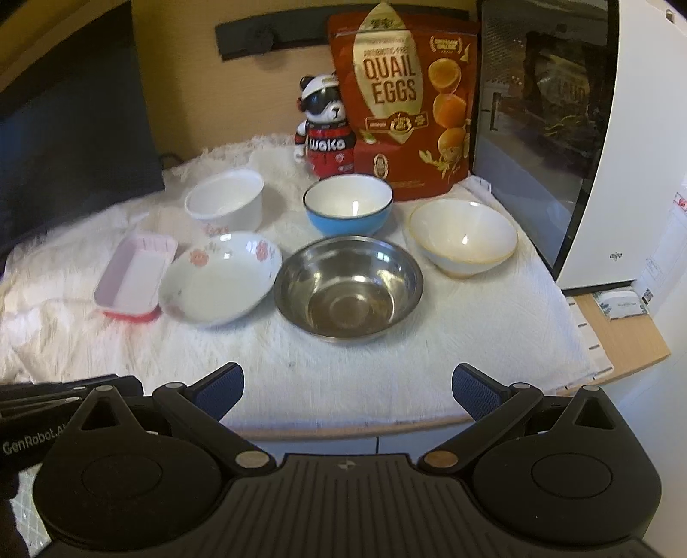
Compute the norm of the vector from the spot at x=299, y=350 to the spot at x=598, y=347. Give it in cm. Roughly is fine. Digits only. 39
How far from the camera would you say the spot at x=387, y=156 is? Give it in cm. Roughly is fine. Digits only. 53
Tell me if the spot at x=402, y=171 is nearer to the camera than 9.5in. Nope
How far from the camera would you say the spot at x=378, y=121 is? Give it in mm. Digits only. 485
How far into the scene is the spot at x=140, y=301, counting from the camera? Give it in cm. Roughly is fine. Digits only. 44
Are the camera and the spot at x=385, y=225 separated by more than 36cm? Yep
